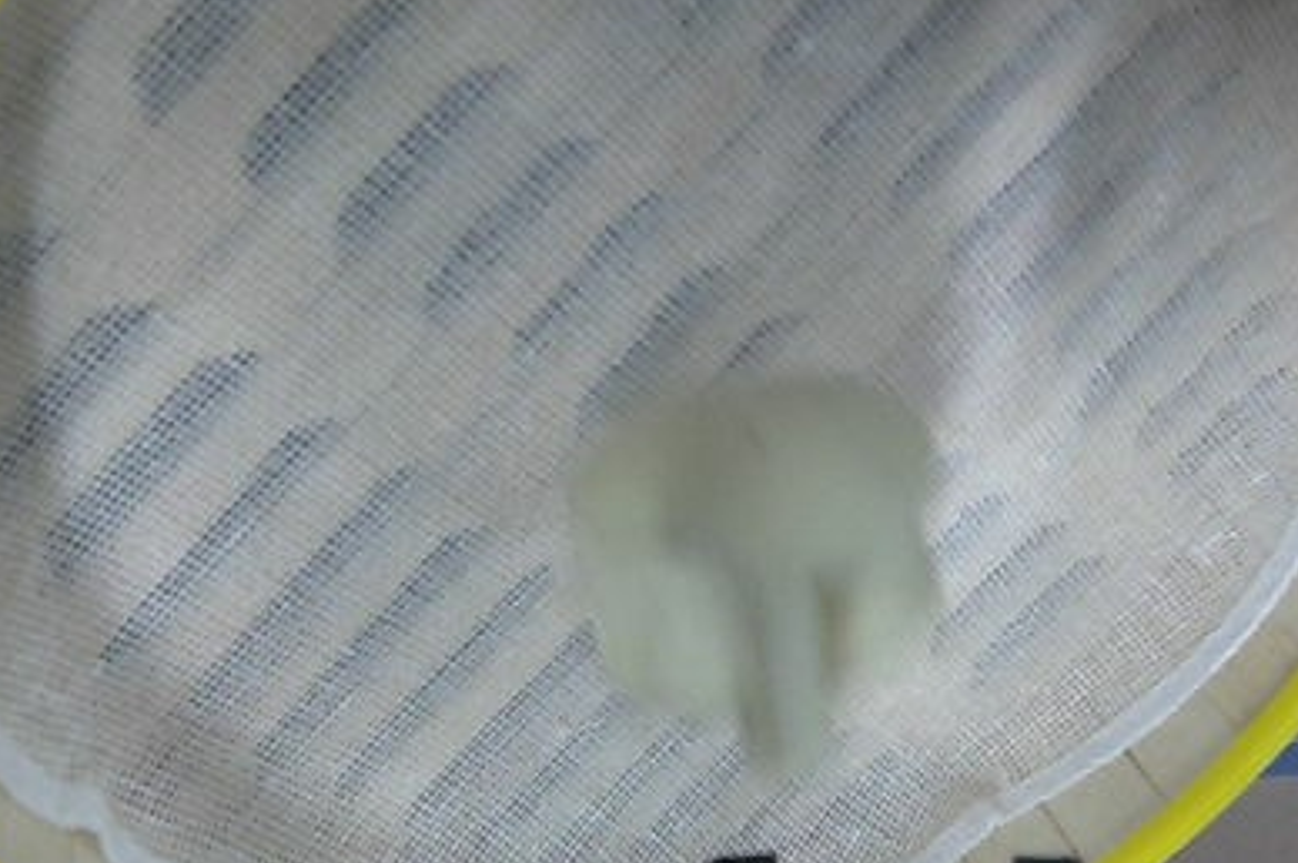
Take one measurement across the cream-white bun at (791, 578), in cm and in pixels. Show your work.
True span ≈ 5.7 cm
Edge pixels: (581, 584), (936, 574)
Span in the image = sqrt((936 - 581)^2 + (584 - 574)^2) = 355 px
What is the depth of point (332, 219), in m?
0.19
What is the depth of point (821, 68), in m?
0.20
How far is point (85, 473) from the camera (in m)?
0.20
